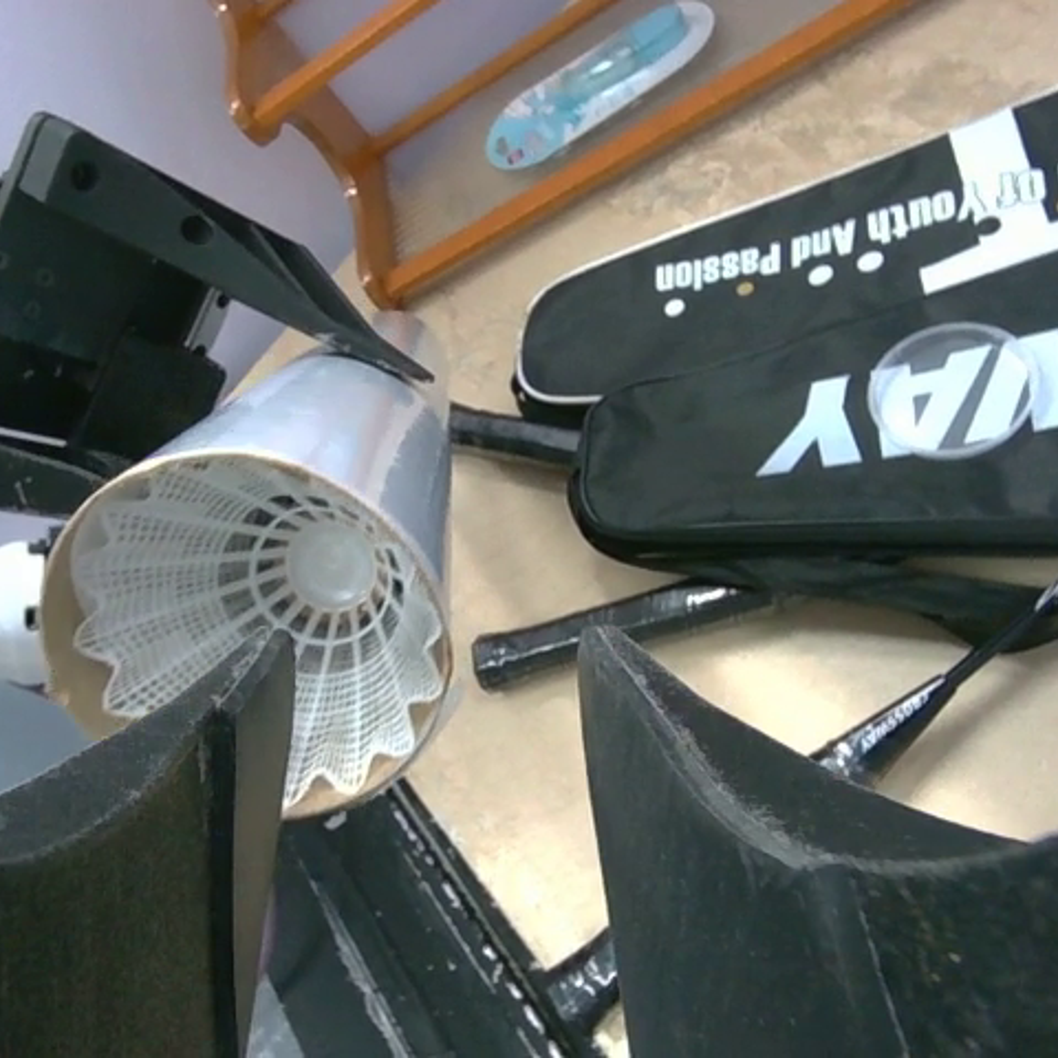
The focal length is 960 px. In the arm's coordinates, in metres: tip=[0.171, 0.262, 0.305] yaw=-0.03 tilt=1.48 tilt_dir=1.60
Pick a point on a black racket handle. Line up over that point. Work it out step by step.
Black racket handle: at (521, 651)
Going straight down, the gripper lands at: (461, 659)
Gap right in the picture ≈ -0.132 m (measured parallel to the ground, though from here the point appears right of the landing spot)
Gap up in the picture ≈ 0.145 m
Picture right, in the arm's axes = (cos(yaw), sin(yaw)) = (cos(-0.03), sin(-0.03)) = (1.000, -0.030)
Picture up, in the arm's axes = (-sin(yaw), cos(yaw)) = (0.030, 1.000)
Move = gap right × picture right + gap up × picture up = -0.132 × (1.000, -0.030) + 0.145 × (0.030, 1.000) = (-0.128, 0.149) m
Goal = tip + move = (0.171, 0.262) + (-0.128, 0.149) = (0.043, 0.411) m
Length of the move = √((-0.128)² + 0.149²) = 0.196 m
Lined up before moving (within 0.02 m)? 0.196 ≥ 0.02, so no
